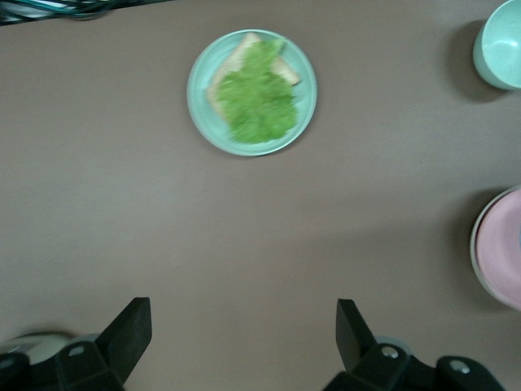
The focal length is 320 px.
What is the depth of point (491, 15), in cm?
51.5
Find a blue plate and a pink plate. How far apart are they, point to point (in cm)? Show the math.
Blue plate: pixel (208, 122), depth: about 50.7 cm
Pink plate: pixel (496, 235), depth: about 49.0 cm
Difference in the image plane: about 48.9 cm
Depth difference = 50.7 - 49.0 = 1.7 cm
Total distance = sqrt(difference in the image plane^2 + depth difference^2) = sqrt(48.9^2 + 1.7^2) = 48.9 cm
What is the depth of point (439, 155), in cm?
52.0
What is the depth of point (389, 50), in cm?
51.7
